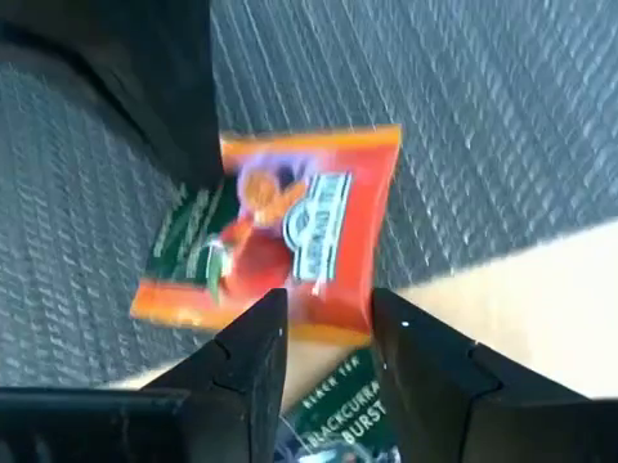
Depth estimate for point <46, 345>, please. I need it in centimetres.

15.2 centimetres

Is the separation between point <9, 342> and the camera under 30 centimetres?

yes

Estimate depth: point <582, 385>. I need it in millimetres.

130 millimetres

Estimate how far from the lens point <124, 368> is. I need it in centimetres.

14.7 centimetres

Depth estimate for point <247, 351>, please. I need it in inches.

2.7 inches

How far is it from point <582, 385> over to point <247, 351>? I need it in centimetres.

11.3 centimetres

